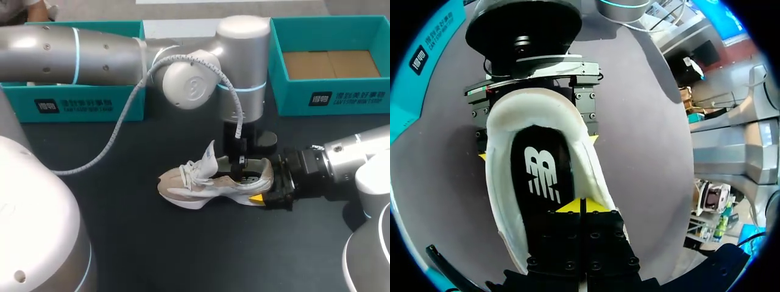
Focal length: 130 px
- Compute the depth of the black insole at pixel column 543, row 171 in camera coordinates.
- Along the camera's viewing axis, the black insole at pixel column 543, row 171 is 12.1 cm out.
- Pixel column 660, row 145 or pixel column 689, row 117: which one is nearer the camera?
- Checking pixel column 660, row 145 against pixel column 689, row 117, the one with less depth is pixel column 660, row 145.
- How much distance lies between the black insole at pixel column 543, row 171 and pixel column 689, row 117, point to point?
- As the crow flies, the black insole at pixel column 543, row 171 to pixel column 689, row 117 is 114.3 cm.
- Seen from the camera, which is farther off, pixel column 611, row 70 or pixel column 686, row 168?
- Of pixel column 611, row 70 and pixel column 686, row 168, the camera is farther from pixel column 686, row 168.
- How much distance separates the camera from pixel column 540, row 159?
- Pixel column 540, row 159 has a depth from the camera of 12.0 cm.
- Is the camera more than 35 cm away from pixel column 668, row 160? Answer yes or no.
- no
